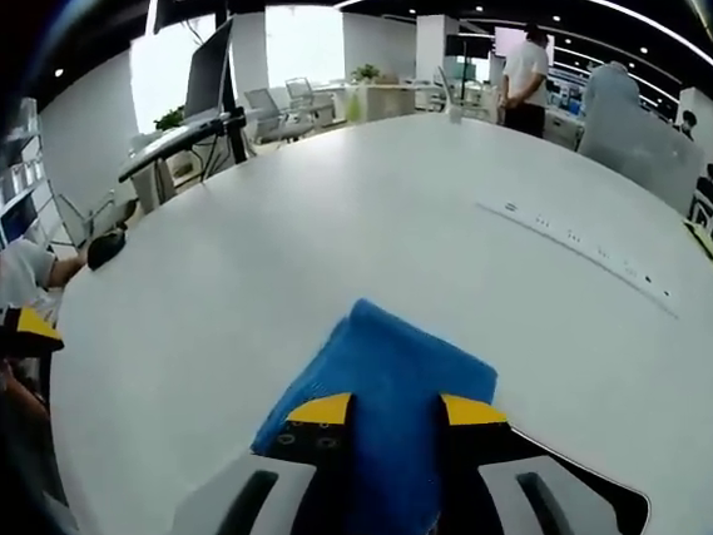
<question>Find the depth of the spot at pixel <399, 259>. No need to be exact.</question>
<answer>~21 cm</answer>
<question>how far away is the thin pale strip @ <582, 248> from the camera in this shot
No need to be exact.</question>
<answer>~21 cm</answer>
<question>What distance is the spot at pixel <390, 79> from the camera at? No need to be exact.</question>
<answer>~313 cm</answer>
